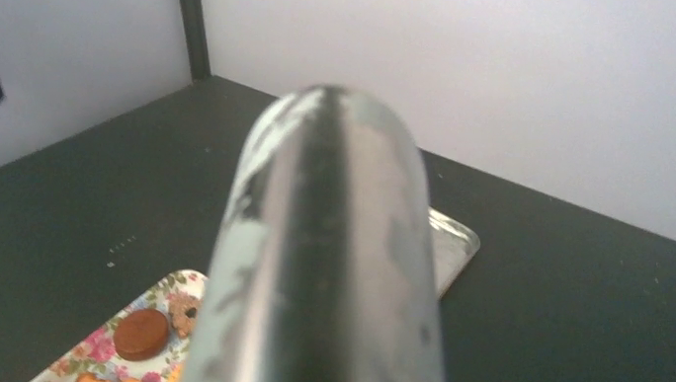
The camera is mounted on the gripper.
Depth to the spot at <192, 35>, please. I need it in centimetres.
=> It's 79.6 cm away.
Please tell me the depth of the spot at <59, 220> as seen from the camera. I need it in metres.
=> Maybe 0.474 m.
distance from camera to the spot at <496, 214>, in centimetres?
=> Maybe 51.8 cm.
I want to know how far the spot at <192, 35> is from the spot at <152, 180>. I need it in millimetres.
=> ~382 mm
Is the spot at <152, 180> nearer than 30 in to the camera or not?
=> Yep
